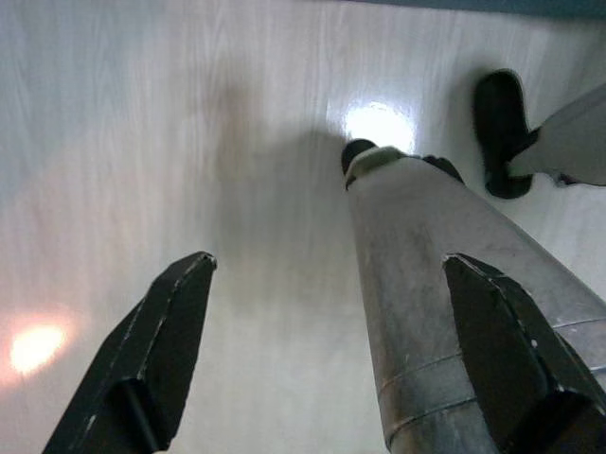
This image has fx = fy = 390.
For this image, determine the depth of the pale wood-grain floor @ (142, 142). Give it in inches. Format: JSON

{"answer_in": 22.7}

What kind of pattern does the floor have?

The floor has a streaky wood-grain pattern.

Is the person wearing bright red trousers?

No, the trousers are grey.

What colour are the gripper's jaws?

Black

